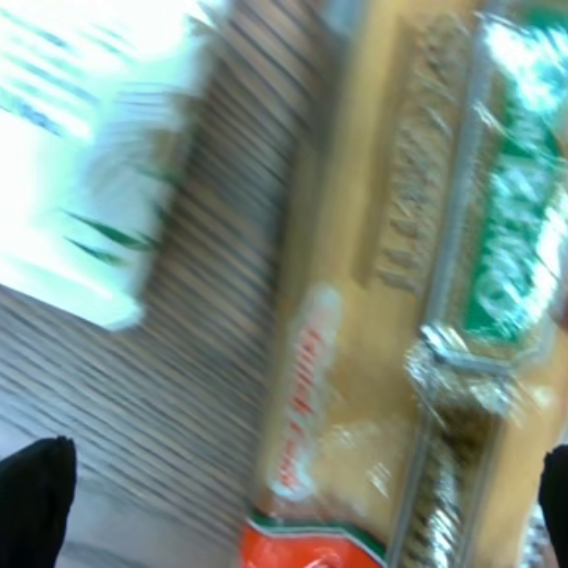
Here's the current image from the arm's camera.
Tell me the horizontal and vertical moves to align the end effector with the package near [480, 168]. Use a full sentence.
Lining the jaws up with the package near [480, 168] requires a translation of 0.033 m to the right and 0.050 m up.
How far forward must the end effector still travel before its fingertips come level with the package near [480, 168]? Use a full sentence.
The remaining forward travel before the fingers are even with the package near [480, 168] is 0.028 m.
